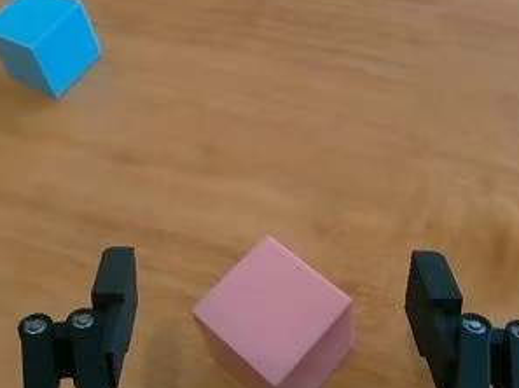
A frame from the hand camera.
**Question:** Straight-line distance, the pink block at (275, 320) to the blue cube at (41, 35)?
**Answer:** Straight line: 152 millimeters.

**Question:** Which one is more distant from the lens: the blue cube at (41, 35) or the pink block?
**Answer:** The blue cube is the more distant one.

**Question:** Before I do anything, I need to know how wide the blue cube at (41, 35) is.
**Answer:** Approximately 41 millimeters.

